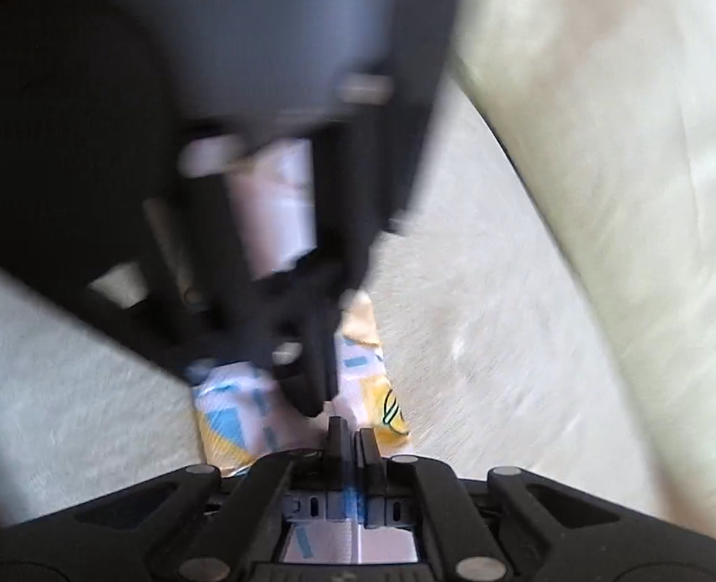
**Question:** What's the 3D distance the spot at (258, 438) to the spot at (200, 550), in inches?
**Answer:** 4.0 in or so.

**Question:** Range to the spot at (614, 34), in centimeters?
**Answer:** About 42.4 cm from the camera.

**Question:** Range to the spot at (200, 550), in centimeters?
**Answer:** Around 5.8 cm.

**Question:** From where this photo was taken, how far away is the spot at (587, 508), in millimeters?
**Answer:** Depth: 71 mm.

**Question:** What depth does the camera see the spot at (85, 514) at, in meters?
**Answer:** 0.062 m.

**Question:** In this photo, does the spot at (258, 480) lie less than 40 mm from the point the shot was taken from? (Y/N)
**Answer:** N

